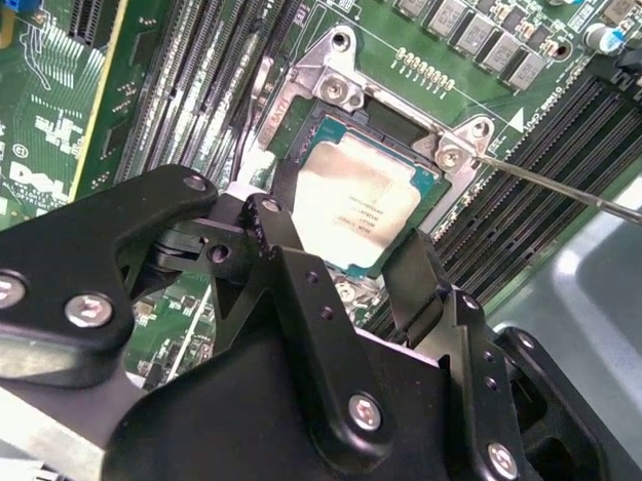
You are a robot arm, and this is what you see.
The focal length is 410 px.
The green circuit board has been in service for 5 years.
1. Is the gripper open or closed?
It is open.
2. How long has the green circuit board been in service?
The green circuit board has been in service for 5 years.
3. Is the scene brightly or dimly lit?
The scene is brightly lit.
4. Can you tell me whether the socket at (397, 124) or the spot at pixel (242, 228) is closer to the camera?
spot at pixel (242, 228)
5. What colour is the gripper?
The gripper is mostly black.
